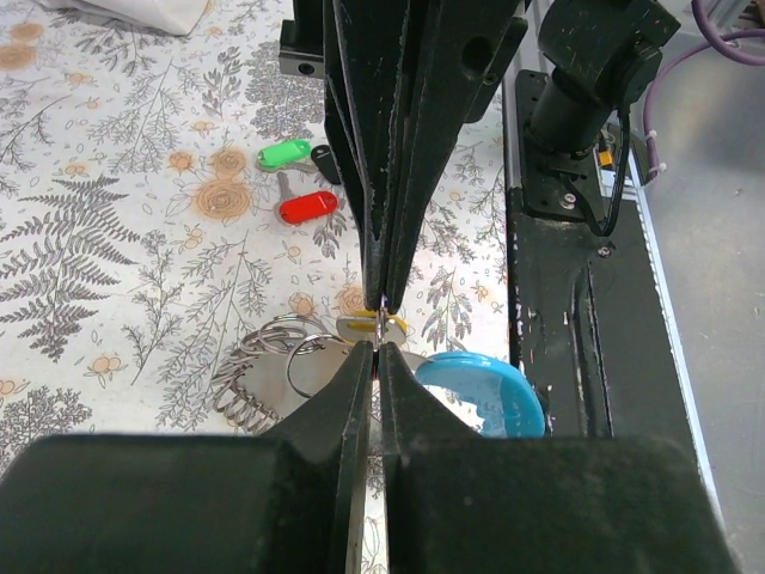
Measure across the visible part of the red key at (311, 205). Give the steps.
Actual size ≈ 4.7 cm
Endpoints: (281, 216), (336, 198)
Size in pixels = √((336 - 281)² + (216 - 198)²) = 58 px
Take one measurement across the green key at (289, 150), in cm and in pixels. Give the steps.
Actual size ≈ 4.7 cm
Endpoints: (259, 163), (308, 143)
Size in pixels = √((308 - 259)² + (163 - 143)²) = 53 px
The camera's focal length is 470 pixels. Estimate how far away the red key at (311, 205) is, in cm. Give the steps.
Distance from the camera = focal length · actual size / size in pixels = 470 · 4.7 / 58 = 38.1 cm
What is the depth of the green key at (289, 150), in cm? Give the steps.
Distance from the camera = focal length · actual size / size in pixels = 470 · 4.7 / 53 = 41.7 cm
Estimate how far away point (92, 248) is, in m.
0.33
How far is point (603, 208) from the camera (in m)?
0.40
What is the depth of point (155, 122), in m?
0.40
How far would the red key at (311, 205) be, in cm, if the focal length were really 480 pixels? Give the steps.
Distance from the camera = focal length · actual size / size in pixels = 480 · 4.7 / 58 = 38.9 cm
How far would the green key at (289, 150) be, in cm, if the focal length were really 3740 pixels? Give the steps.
Distance from the camera = focal length · actual size / size in pixels = 3740 · 4.7 / 53 = 331.7 cm
